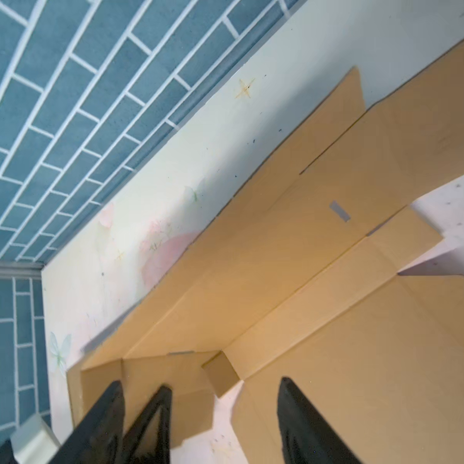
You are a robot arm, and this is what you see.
Which way — left or right — should the gripper slide to avoid the box at pixel (421, 371)?
[1] right [2] left
Answer: 2
Moving 30 mm along the pointing direction, do the gripper's fingertips overshoot the box at pixel (421, 371)?
[1] No [2] Yes
Answer: 1
